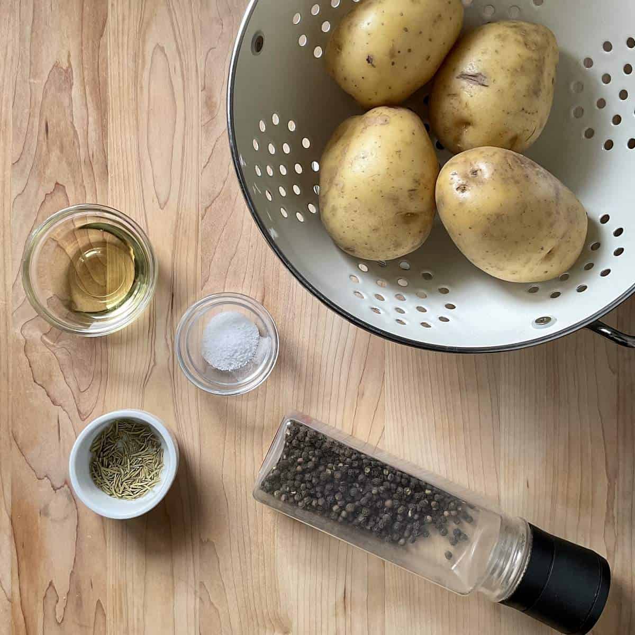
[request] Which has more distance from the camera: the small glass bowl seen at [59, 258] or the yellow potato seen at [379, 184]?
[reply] small glass bowl
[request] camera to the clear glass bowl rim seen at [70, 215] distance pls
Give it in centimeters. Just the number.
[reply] 59
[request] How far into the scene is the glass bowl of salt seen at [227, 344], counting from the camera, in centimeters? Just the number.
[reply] 60
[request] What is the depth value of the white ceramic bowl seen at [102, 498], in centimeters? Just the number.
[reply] 59
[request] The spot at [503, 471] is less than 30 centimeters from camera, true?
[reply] No.
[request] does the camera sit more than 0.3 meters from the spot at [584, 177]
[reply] Yes.
